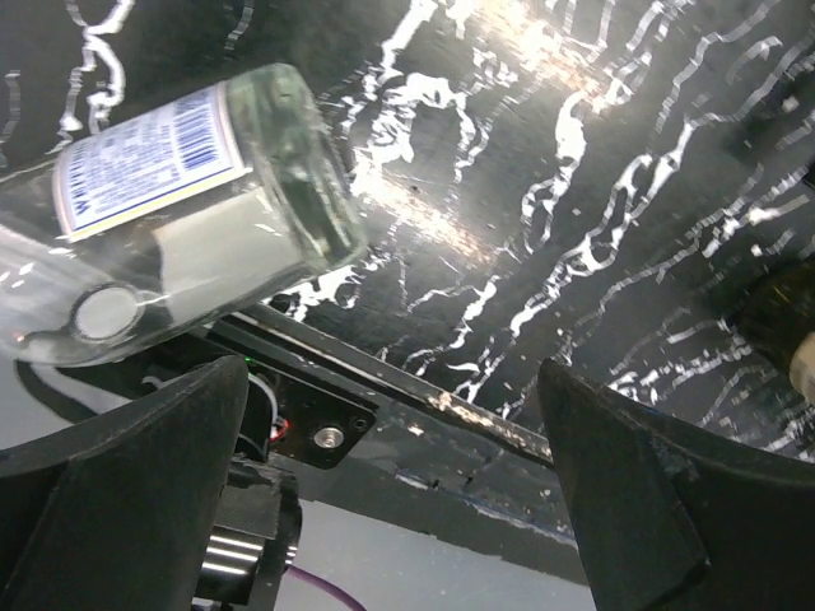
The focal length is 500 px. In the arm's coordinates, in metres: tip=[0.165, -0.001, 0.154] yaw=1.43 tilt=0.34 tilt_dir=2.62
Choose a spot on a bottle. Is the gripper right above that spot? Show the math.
Bottle: at (777, 318)
Spot straight below the gripper: (359, 204)
Offset right in the image ≈ 0.261 m
Offset up in the image ≈ -0.073 m
Image right, in the arm's axes = (cos(yaw), sin(yaw)) = (cos(1.43), sin(1.43)) = (0.140, 0.990)
Image up, in the arm's axes = (-sin(yaw), cos(yaw)) = (-0.990, 0.140)
Move = offset right × image right + offset up × image up = 0.261 × (0.140, 0.990) + (-0.073) × (-0.990, 0.140) = (0.109, 0.248) m
New position = tip + move = (0.165, -0.001) + (0.109, 0.248) = (0.274, 0.247) m
Length of the move = √(0.109² + 0.248²) = 0.271 m
Lined up (within 0.02 m)? 0.271 ≥ 0.02, so no
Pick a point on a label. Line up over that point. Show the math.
Label: at (162, 168)
Spot straight below the gripper: (359, 204)
Offset right in the image ≈ -0.074 m
Offset up in the image ≈ 0.043 m
Image right, in the arm's axes = (cos(yaw), sin(yaw)) = (cos(1.43), sin(1.43)) = (0.140, 0.990)
Image up, in the arm's axes = (-sin(yaw), cos(yaw)) = (-0.990, 0.140)
Move = offset right × image right + offset up × image up = -0.074 × (0.140, 0.990) + 0.043 × (-0.990, 0.140) = (-0.053, -0.067) m
New position = tip + move = (0.165, -0.001) + (-0.053, -0.067) = (0.112, -0.068) m
Length of the move = √((-0.053)² + (-0.067)²) = 0.085 m
Lined up before moving (within 0.02 m)? 0.085 ≥ 0.02, so no
